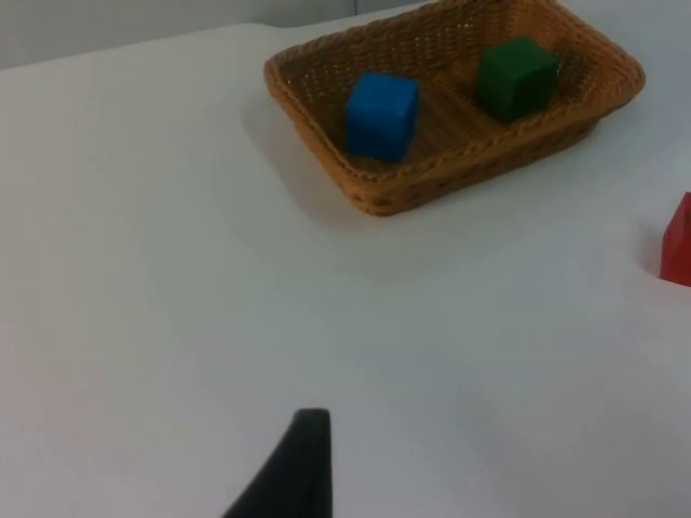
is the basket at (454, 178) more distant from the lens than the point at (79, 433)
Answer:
yes
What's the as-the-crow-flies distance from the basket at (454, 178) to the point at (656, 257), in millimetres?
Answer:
169 mm
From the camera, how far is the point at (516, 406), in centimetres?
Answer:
43.8 cm
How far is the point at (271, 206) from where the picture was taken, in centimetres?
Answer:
55.4 cm
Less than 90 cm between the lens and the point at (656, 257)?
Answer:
yes
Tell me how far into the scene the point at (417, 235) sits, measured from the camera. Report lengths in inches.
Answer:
21.1 in
